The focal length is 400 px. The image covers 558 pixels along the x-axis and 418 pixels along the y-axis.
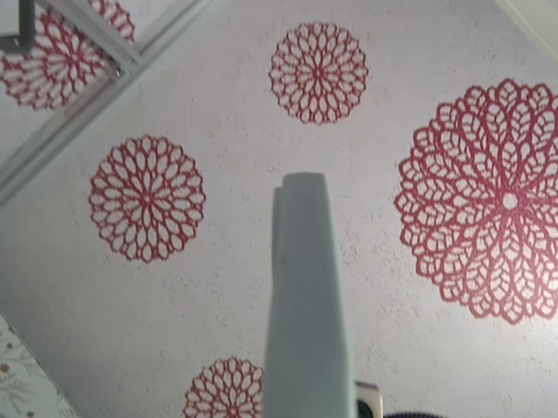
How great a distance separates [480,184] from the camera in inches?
26.39

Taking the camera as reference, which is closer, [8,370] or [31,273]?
[8,370]

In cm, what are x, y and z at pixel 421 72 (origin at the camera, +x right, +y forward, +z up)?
(24.6, 68.6, 22.1)

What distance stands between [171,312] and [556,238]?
672 mm

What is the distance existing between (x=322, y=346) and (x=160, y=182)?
27.40 inches

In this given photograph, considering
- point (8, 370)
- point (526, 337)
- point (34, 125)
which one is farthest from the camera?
point (34, 125)

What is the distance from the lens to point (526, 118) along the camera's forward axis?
0.67 metres

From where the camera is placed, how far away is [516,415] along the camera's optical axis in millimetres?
650

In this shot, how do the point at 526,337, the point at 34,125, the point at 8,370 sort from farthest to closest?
the point at 34,125, the point at 526,337, the point at 8,370

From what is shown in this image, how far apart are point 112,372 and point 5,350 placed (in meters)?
0.17

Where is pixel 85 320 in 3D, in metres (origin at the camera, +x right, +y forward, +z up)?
(-0.339, 0.727, -0.185)

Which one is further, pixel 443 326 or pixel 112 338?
pixel 112 338

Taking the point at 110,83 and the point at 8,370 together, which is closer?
the point at 8,370

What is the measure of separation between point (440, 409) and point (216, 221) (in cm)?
48.7

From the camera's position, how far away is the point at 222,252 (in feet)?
2.33

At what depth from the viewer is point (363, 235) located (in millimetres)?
686

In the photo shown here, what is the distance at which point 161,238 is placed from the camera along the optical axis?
0.72 m

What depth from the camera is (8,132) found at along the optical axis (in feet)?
2.19

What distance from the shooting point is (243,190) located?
0.71 metres

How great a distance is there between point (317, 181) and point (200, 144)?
65.2 cm

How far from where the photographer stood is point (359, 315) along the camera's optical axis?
68.1cm

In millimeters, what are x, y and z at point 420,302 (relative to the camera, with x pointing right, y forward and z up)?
(240, 672, -150)

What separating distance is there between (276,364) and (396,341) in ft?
2.20
